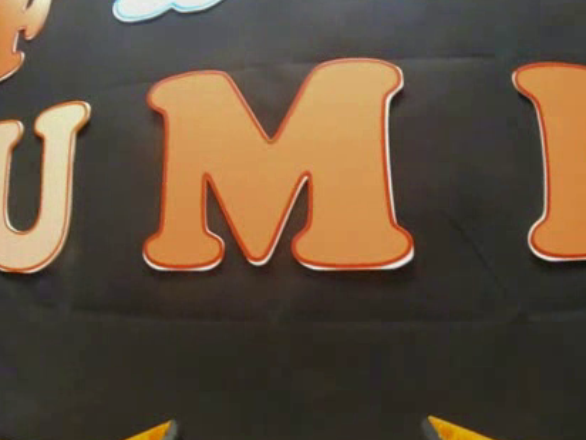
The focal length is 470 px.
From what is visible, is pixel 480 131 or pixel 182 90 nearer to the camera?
pixel 480 131

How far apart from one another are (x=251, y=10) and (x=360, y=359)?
1.903ft

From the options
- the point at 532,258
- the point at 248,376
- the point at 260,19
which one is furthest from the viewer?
the point at 260,19

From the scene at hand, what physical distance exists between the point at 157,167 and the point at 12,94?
399mm

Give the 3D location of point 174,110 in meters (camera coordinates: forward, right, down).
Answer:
(0.617, -0.169, -0.178)

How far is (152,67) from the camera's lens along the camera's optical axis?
0.64 metres

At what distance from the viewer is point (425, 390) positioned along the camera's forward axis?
0.51 metres

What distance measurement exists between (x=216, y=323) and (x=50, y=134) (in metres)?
0.45

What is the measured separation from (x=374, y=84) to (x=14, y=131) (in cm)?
61.5

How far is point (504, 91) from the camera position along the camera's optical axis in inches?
20.56

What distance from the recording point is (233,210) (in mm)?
579

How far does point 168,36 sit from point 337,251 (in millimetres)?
460

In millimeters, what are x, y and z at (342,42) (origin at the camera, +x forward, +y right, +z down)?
(582, 67, -278)

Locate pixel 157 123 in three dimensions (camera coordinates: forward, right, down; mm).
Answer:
(623, -195, -159)

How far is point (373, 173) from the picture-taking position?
545mm

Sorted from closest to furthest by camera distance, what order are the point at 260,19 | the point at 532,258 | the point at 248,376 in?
the point at 532,258 → the point at 248,376 → the point at 260,19

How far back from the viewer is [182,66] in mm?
631

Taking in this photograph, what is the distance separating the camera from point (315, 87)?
1.889ft

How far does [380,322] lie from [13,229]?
60.6 centimetres

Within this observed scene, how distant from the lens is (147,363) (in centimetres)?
58.8

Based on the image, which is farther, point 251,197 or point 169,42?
point 169,42

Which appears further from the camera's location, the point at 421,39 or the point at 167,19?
the point at 167,19

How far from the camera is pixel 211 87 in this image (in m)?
0.61
